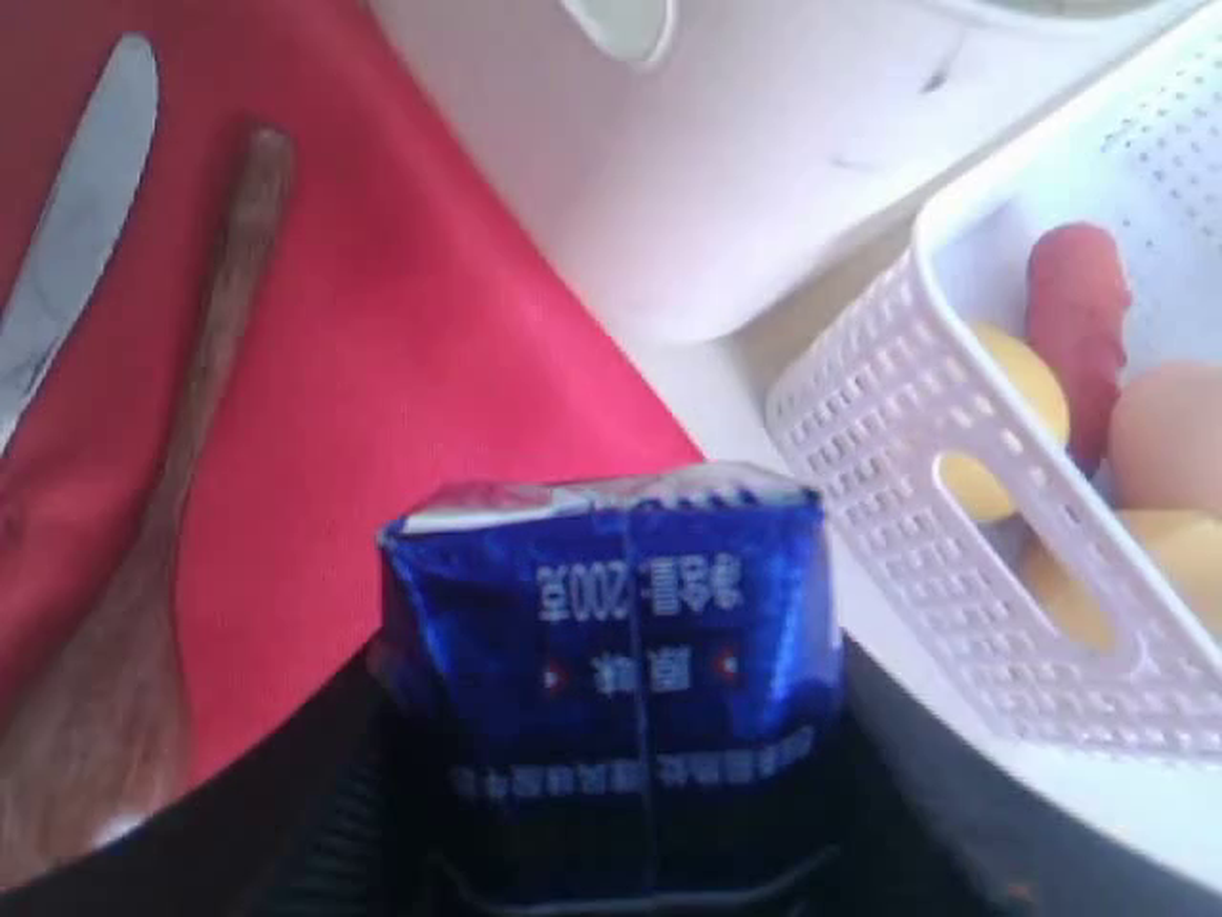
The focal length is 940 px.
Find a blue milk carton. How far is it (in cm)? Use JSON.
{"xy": [611, 631], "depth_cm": 8.1}
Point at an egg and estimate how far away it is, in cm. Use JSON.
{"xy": [1167, 432], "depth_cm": 25.6}
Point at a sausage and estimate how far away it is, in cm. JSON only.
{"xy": [1077, 314], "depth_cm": 28.0}
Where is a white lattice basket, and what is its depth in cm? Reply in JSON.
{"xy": [955, 476], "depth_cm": 22.1}
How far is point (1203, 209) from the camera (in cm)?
33.8
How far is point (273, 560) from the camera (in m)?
0.214
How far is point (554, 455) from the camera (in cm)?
23.9
